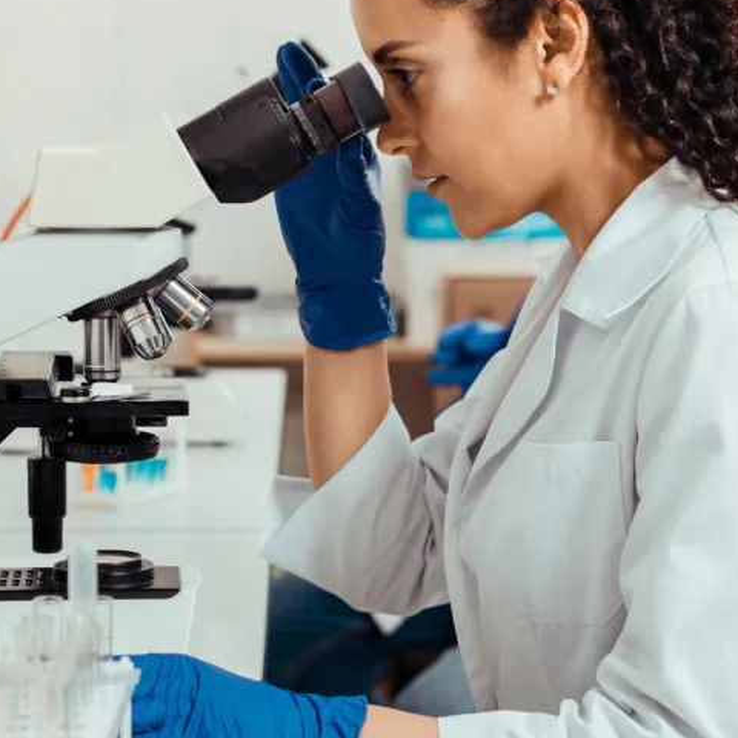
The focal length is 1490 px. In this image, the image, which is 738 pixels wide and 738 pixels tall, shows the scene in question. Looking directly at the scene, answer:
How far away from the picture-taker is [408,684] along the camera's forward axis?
1912mm

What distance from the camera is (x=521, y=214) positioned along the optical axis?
115 cm

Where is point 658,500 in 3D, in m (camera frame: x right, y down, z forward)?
(0.18, 0.08, 0.94)

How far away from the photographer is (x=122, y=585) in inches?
50.4

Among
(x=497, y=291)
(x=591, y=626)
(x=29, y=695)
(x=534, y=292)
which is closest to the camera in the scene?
(x=29, y=695)

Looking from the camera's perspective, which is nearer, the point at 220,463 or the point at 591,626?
the point at 591,626

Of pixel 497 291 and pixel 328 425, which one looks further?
pixel 497 291

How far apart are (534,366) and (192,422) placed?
0.98 meters

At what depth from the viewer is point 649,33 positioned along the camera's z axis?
3.47 ft

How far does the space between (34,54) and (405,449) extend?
2.14m

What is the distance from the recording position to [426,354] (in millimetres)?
2836

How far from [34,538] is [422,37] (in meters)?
0.52

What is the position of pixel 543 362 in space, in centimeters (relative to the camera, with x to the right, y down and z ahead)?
(13, -1, 111)

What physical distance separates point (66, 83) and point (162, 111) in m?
0.21

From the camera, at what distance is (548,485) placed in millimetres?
1055

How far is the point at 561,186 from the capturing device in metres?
1.15

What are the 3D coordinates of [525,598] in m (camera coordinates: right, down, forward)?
(0.11, 0.16, 1.07)

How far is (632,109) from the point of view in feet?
3.58

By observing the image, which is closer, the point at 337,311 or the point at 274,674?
the point at 337,311

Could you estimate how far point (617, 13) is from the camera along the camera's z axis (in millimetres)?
1055

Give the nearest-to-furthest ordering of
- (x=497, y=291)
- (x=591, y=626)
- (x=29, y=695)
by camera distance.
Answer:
(x=29, y=695) → (x=591, y=626) → (x=497, y=291)

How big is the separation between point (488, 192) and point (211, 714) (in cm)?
43

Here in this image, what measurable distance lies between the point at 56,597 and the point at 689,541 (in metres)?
0.54
